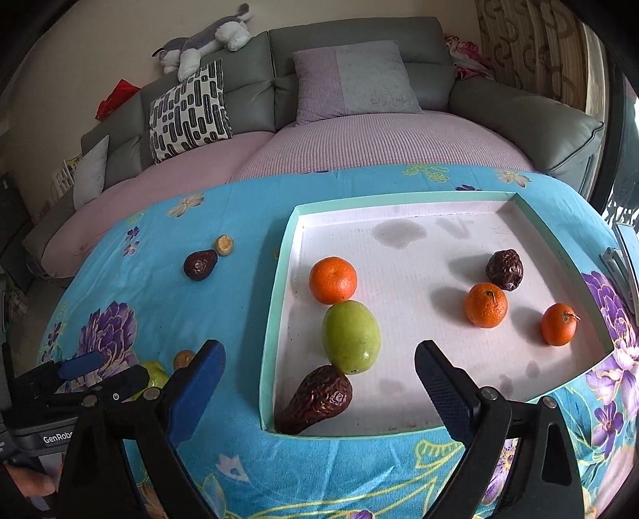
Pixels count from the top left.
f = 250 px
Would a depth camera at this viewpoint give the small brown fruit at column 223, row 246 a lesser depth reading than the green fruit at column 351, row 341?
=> No
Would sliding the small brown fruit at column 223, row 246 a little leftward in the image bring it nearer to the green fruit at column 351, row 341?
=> No
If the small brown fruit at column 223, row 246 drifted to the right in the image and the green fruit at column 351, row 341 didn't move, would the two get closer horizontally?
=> Yes
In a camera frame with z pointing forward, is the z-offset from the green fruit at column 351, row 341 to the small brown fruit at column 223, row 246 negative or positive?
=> Positive
